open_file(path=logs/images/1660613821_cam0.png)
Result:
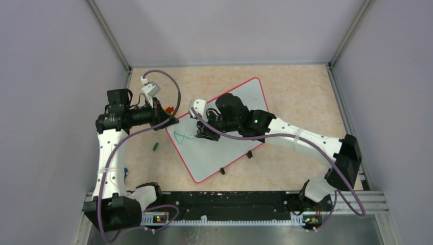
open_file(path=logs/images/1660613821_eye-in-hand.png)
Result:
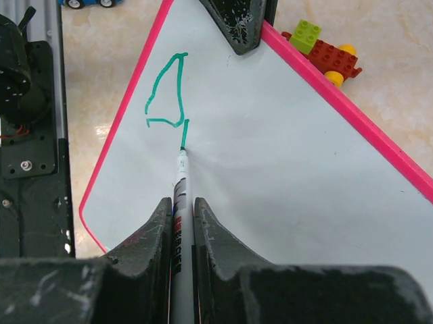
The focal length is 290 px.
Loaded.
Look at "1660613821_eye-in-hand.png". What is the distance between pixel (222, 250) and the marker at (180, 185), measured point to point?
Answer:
~2.9 inches
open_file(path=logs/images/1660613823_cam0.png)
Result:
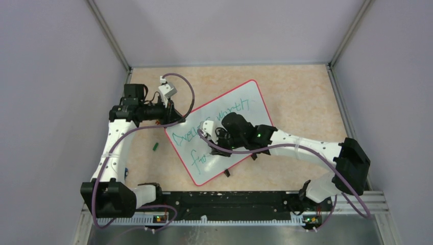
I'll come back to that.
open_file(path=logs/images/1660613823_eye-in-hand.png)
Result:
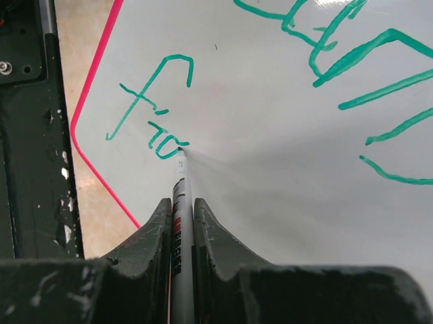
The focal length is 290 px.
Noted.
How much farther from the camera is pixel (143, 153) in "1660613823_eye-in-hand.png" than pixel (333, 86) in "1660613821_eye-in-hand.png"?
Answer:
3.4 inches
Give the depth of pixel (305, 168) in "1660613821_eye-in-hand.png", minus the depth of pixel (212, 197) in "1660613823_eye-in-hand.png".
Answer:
-2.0 inches
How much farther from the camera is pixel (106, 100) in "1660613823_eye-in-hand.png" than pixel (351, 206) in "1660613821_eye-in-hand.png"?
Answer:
2.9 inches
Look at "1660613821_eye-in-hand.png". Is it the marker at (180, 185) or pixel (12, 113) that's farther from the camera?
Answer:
pixel (12, 113)
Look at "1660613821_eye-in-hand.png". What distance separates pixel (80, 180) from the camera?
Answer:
~14.8 inches
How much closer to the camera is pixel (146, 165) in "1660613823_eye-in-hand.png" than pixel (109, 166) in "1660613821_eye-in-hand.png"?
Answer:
1.4 inches
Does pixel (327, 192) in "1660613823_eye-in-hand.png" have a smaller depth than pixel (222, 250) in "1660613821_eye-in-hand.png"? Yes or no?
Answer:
no
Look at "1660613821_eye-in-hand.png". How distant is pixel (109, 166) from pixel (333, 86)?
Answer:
~7.7 inches
